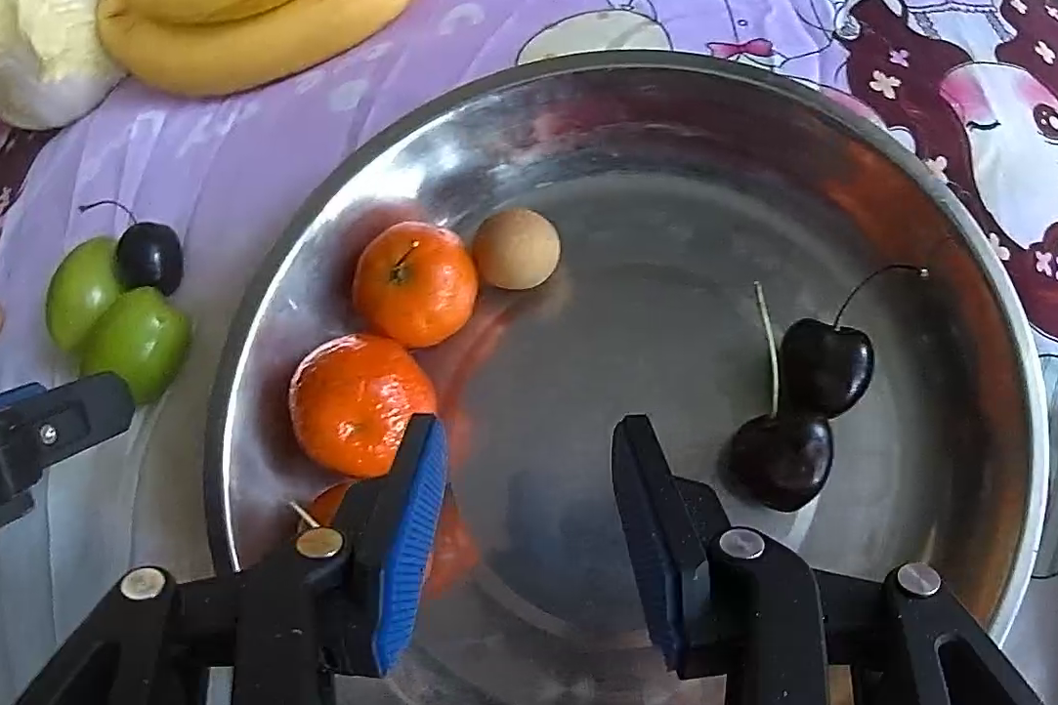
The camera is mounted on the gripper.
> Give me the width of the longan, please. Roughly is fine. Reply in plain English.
The true width of the longan is 3 centimeters.
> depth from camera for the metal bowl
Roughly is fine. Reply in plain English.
Measured from the camera, the metal bowl is 19 centimeters away.
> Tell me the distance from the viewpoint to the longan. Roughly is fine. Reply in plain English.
The depth of the longan is 18 centimeters.
